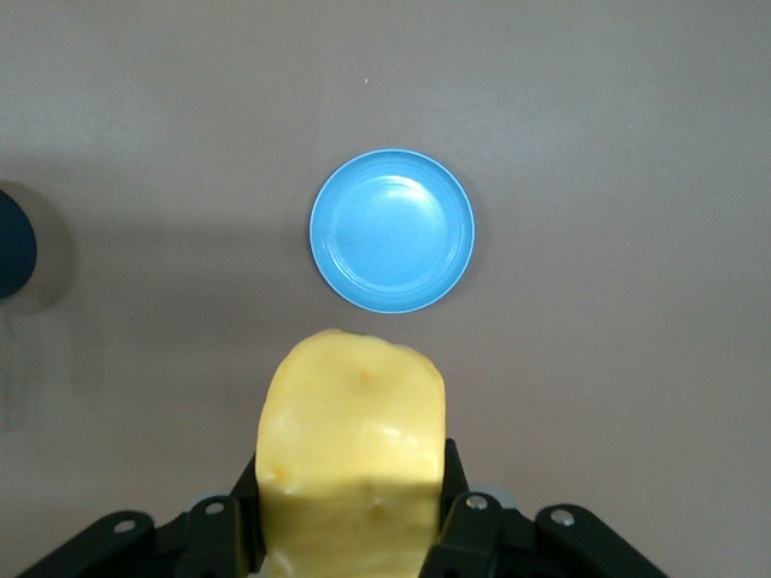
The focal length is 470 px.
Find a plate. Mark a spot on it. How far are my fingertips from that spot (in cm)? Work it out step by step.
Where the fingertips would meet: pixel (357, 460), depth: about 16.4 cm
Plate: pixel (392, 217), depth: about 56.9 cm
Forward = object depth - fingertip depth = 56.9 - 16.4 = 40.5 cm
Right of the fingertips: about 1.5 cm
Down from the fingertips: about -14.9 cm
Straight-line distance = sqrt(forward^2 + right^2 + down^2) = sqrt(40.5^2 + 1.5^2 + (-14.9)^2) = 43.2 cm
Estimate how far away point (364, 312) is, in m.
0.602
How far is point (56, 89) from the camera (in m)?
0.550
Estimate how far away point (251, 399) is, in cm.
63.6
